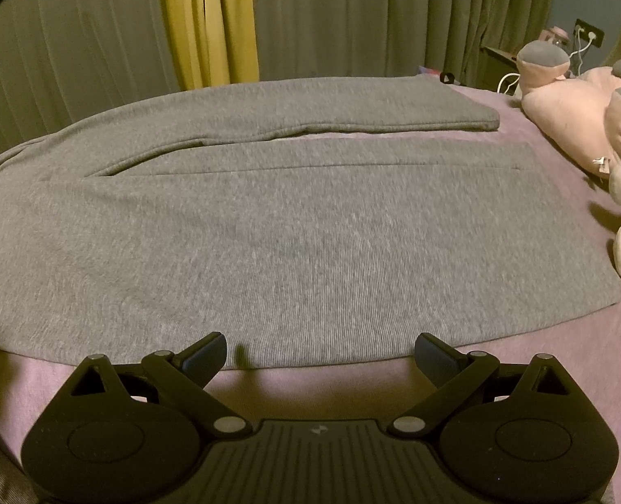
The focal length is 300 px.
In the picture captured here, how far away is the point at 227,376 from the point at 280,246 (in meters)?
0.100

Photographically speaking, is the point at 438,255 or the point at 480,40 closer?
the point at 438,255

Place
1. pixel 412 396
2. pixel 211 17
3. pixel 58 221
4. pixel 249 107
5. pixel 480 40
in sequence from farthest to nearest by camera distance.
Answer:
pixel 480 40
pixel 211 17
pixel 249 107
pixel 58 221
pixel 412 396

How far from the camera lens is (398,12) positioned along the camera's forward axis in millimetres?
955

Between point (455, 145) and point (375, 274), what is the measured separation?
22.2cm

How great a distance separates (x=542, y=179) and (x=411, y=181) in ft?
0.619

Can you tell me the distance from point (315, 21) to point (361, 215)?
114.5 centimetres

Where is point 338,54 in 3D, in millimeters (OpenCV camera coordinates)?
(113, -836, 1087)

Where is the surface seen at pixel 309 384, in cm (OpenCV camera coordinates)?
(-0.1, 7.5, 16.1)

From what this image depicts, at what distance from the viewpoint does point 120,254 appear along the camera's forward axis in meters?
0.220

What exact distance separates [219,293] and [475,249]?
19.6cm

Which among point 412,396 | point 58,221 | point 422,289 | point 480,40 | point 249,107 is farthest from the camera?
point 480,40

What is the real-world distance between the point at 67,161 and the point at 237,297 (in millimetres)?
397

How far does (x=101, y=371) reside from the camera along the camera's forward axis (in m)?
0.067

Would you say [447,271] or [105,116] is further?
[105,116]

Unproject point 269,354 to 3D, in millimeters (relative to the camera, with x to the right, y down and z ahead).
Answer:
(-24, 60, 171)

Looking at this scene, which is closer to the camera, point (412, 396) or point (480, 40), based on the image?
point (412, 396)

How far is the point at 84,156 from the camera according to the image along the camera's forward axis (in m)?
0.340

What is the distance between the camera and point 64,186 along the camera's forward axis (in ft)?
0.924

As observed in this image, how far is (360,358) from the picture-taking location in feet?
0.551

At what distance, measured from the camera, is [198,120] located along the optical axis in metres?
0.342

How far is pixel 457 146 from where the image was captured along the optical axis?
317 millimetres

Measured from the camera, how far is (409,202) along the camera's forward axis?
0.251 meters
